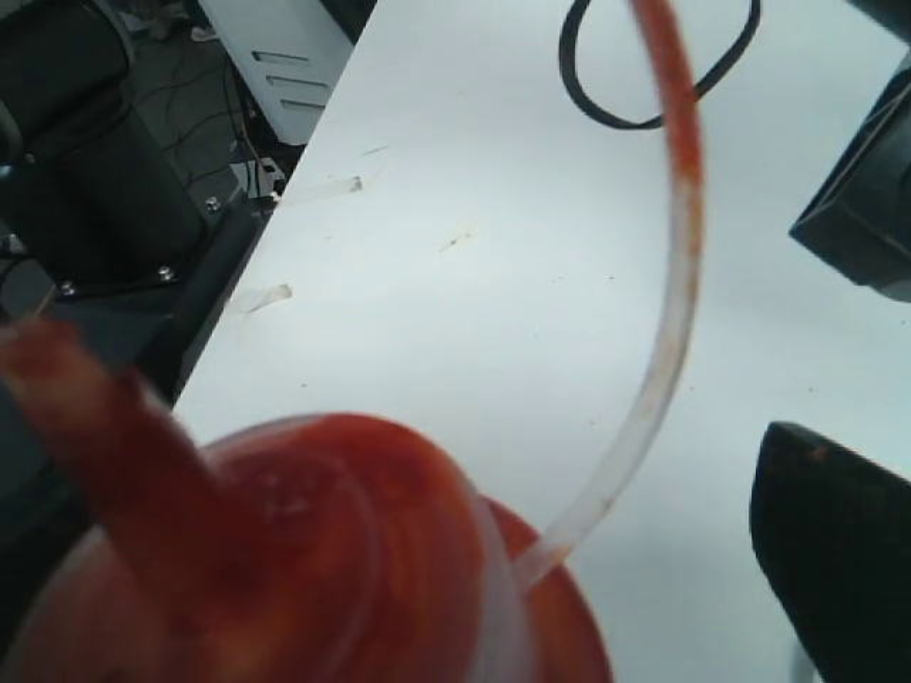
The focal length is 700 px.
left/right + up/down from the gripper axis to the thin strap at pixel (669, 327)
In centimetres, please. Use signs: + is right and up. (9.7, -4.3)
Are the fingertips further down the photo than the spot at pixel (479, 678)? no
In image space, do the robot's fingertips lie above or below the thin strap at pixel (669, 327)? below
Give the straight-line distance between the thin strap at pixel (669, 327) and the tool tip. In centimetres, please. 21.8
